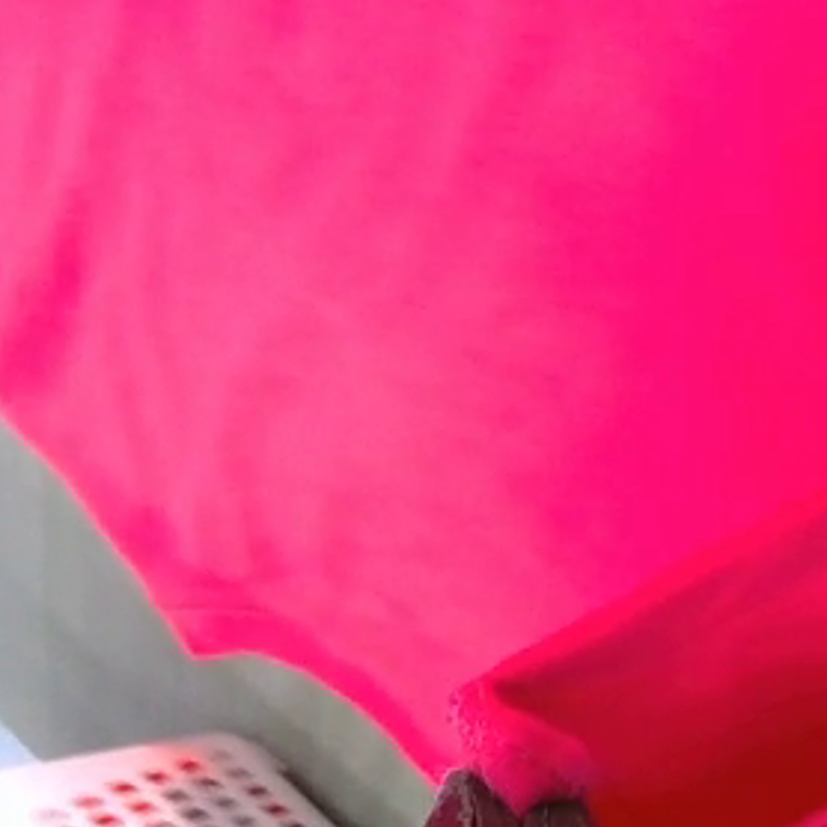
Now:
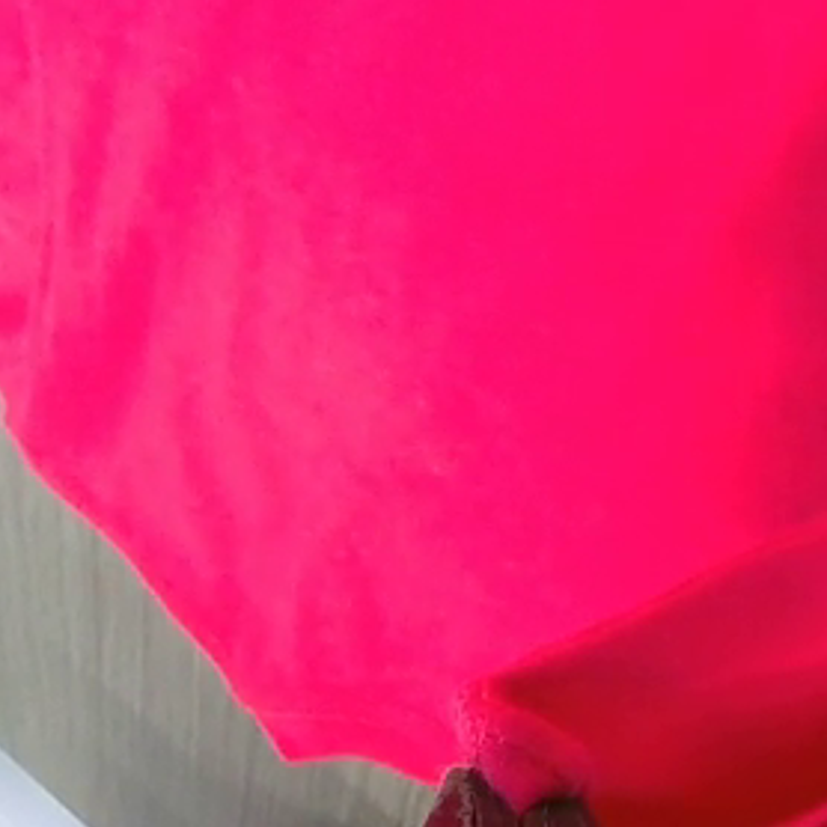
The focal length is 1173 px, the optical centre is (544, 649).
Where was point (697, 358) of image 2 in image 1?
[465, 249]
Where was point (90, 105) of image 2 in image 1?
[43, 89]
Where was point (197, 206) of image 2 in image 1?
[120, 166]
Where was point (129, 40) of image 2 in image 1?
[70, 33]
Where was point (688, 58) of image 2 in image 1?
[442, 10]
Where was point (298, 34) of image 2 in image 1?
[187, 18]
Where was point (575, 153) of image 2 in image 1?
[374, 92]
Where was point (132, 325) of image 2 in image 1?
[74, 273]
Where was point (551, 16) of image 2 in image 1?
out of view
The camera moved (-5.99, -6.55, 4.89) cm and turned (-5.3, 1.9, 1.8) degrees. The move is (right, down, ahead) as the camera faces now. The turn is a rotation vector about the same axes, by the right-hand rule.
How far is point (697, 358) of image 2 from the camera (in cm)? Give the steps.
In image 1: (465, 249)
Lens distortion: small
Corrected for the turn = (465, 249) rotated by (5.3, -1.9, -1.8) degrees = (407, 126)
Shift in x = 407 - 697 = -290 px
Pixels from centre = 407 - 544 = -137 px
Depth = (focal length * move right - pixels from centre * move ahead) / shift = (1173 * (-5.99) - (-137) * 4.89) / (-290) = (-7026.27 - (-669.93)) / (-290) = -6356.34 / (-290) = 21.9 cm
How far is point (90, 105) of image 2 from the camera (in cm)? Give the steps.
In image 1: (43, 89)
Lens distortion: small
Corrected for the turn = (43, 89) rotated by (5.3, -1.9, -1.8) degrees = (-51, -43)
Shift in y = -43 - 105 = -148 px
Pixels from centre = -43 - 649 = -692 px
Depth = (focal length * move down - pixels from centre * move ahead) / shift = (1173 * (-6.55) - (-692) * 4.89) / (-148) = (-7683.15 - (-3383.88)) / (-148) = -4299.27 / (-148) = 29.0 cm
